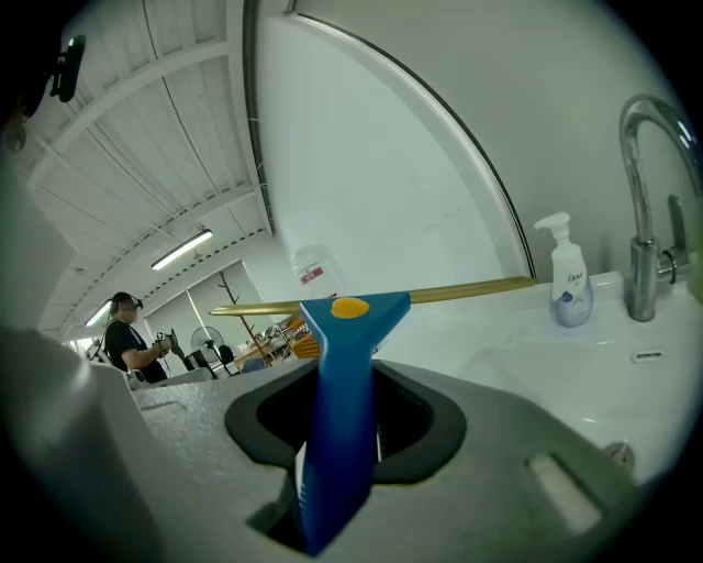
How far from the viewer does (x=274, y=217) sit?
276.6 cm

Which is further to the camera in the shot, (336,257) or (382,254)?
(336,257)

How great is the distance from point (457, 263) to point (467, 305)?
0.119 m

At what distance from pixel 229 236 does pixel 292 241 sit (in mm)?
1998

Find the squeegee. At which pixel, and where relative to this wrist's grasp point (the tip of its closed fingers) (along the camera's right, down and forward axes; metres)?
(338, 375), offset (0.002, -0.005, -0.029)

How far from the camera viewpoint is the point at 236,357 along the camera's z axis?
337.0 cm

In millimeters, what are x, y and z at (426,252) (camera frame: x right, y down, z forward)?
(221, -78, 444)

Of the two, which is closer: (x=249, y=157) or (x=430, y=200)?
(x=430, y=200)

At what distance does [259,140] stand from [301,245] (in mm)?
1302

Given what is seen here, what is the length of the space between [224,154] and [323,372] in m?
2.420

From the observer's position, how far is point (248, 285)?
365.5 cm

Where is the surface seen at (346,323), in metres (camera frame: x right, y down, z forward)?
(-0.002, 0.028, 0.104)

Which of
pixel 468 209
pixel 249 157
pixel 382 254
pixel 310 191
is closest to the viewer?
pixel 468 209

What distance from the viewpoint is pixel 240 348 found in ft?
11.541

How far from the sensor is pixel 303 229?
147.7 cm

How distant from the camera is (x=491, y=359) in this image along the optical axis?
22.2 cm

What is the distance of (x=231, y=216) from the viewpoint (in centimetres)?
248.2

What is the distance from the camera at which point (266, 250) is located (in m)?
3.702
